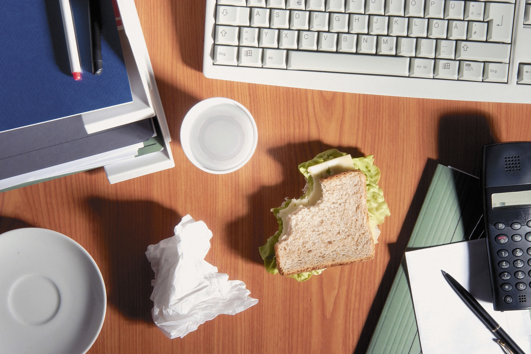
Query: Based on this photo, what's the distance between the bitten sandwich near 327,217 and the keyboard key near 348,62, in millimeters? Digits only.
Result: 155
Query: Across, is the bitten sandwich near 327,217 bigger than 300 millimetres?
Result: no
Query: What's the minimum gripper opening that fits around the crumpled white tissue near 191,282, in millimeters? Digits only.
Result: 101
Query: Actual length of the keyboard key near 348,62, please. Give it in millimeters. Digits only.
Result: 112
